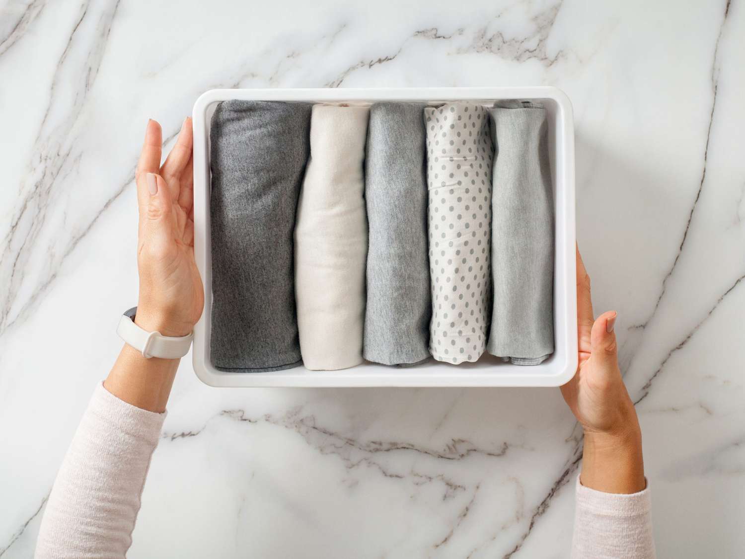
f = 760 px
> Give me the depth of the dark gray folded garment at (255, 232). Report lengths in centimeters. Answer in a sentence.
The dark gray folded garment at (255, 232) appears at a camera distance of 66 cm.
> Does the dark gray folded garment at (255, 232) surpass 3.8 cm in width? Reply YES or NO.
YES
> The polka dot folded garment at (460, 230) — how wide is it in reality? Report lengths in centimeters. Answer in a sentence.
The polka dot folded garment at (460, 230) is approximately 5 cm in width.
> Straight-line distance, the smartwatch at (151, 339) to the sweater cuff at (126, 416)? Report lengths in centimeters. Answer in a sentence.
The estimated distance from the sweater cuff at (126, 416) to the smartwatch at (151, 339) is 7 cm.
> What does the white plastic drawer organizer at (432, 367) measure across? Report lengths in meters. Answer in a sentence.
From the image, the width of the white plastic drawer organizer at (432, 367) is estimated at 0.32 m.
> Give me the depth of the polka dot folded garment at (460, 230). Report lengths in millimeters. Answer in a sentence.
The distance between the lens and the polka dot folded garment at (460, 230) is 655 mm.
